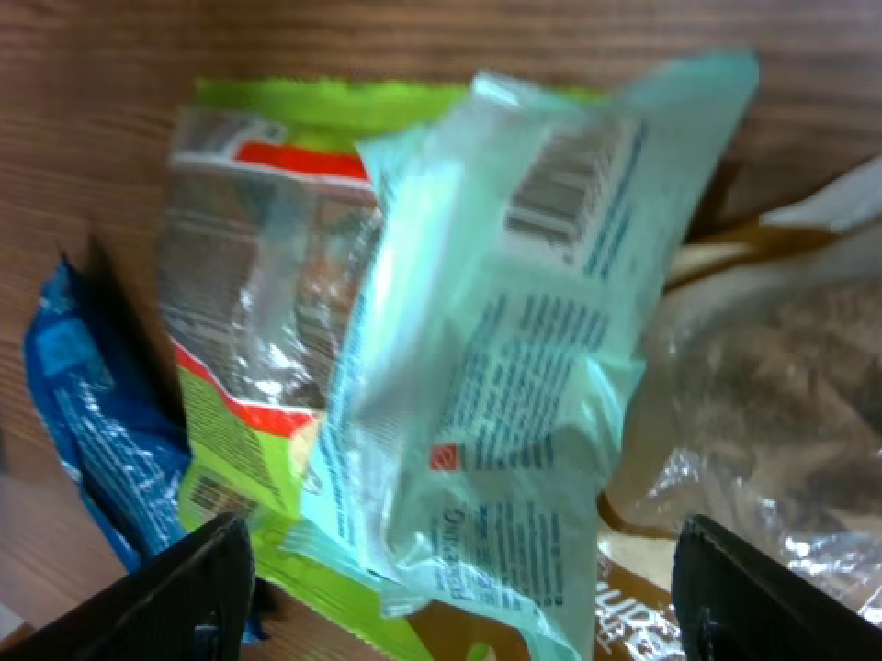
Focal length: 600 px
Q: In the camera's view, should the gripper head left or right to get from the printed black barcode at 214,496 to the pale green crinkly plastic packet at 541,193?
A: right
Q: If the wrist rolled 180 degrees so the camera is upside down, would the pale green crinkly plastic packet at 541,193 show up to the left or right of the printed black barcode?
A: left
